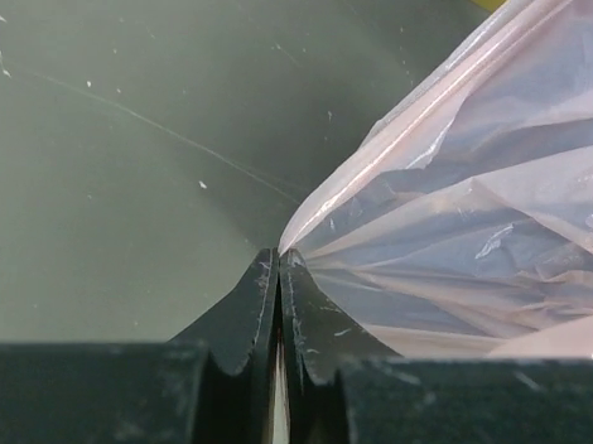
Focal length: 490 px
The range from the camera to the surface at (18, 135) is 32.2 cm.
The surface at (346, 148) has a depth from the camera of 38.6 cm.
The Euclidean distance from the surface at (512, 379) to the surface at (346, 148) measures 36.0 cm.
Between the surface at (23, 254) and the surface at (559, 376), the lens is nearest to the surface at (559, 376).
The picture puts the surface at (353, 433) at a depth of 3.4 cm.
